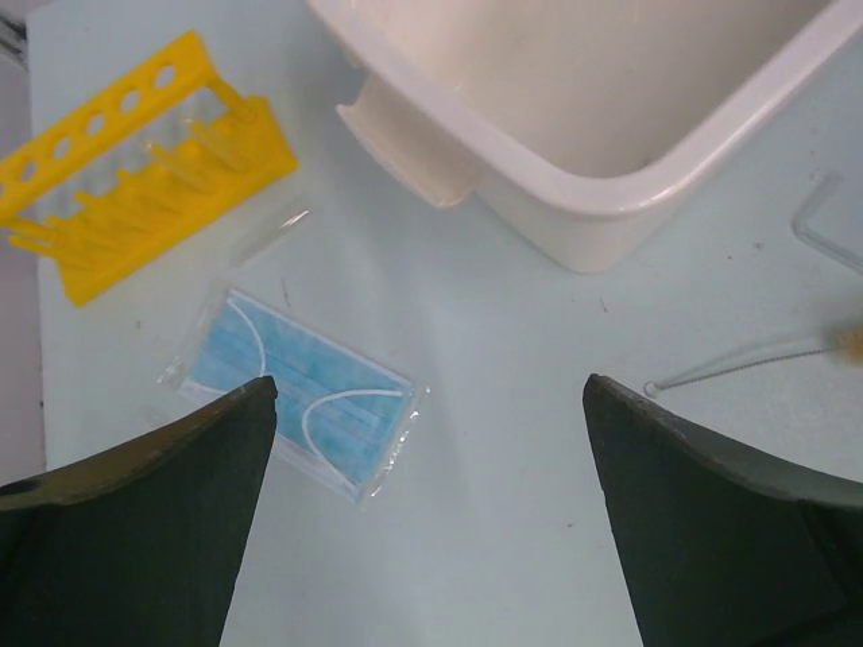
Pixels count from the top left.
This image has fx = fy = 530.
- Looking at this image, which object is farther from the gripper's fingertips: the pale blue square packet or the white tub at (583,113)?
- the white tub
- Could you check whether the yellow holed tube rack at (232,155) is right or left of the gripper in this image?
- left
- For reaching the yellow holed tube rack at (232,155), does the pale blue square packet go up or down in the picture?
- up
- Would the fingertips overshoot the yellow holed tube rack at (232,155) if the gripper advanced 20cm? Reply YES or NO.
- NO
